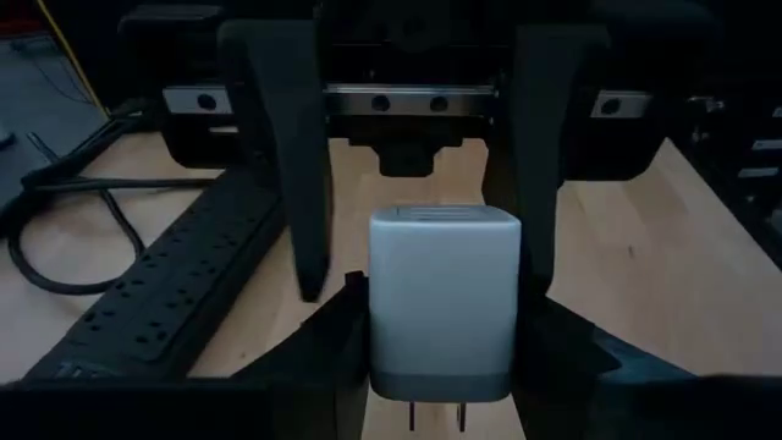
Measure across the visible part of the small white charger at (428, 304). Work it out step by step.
Physical size ≈ 3.1 cm
Edge pixels: (369, 304), (517, 304)
Size in the image = 517 − 369 = 148 px
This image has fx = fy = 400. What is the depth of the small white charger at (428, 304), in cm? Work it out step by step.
Distance from the camera = focal length × physical size / size in the image = 400 × 3.1 / 148 = 8.4 cm
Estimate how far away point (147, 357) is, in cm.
26.5
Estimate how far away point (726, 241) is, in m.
0.315
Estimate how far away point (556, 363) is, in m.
0.069
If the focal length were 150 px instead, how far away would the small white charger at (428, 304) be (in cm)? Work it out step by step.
Distance from the camera = focal length × physical size / size in the image = 150 × 3.1 / 148 = 3.1 cm
